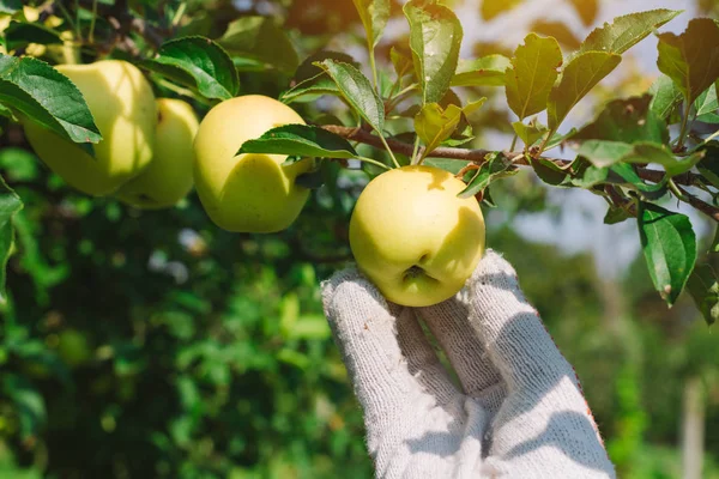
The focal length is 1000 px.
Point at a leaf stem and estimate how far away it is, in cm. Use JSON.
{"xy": [683, 128], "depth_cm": 52.8}
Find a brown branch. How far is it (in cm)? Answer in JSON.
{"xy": [481, 153], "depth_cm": 57.1}
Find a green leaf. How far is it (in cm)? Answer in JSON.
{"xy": [636, 155], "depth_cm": 46.2}
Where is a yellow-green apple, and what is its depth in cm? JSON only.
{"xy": [416, 235], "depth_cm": 55.7}
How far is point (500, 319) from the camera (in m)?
0.611
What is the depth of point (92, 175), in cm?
63.7
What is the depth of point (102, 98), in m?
0.619
